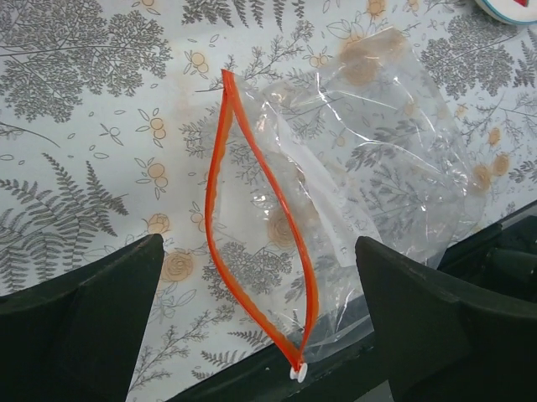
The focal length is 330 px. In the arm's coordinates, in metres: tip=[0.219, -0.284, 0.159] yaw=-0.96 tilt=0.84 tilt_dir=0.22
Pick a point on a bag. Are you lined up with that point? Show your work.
Bag: pixel (340, 154)
Spot straight below the gripper: (194, 207)
Offset right in the image ≈ 0.140 m
Offset up in the image ≈ 0.046 m
Image right, in the arm's axes = (cos(yaw), sin(yaw)) = (cos(-0.96), sin(-0.96)) = (0.574, -0.819)
Image up, in the arm's axes = (-sin(yaw), cos(yaw)) = (0.819, 0.574)
Move = offset right * image right + offset up * image up = 0.140 * (0.574, -0.819) + 0.046 * (0.819, 0.574) = (0.118, -0.088) m
Target = tip + move = (0.219, -0.284) + (0.118, -0.088) = (0.337, -0.372) m
Distance to move = sqrt(0.118^2 + (-0.088)^2) = 0.147 m
Lined up (within 0.02 m)? 0.147 >= 0.02, so no
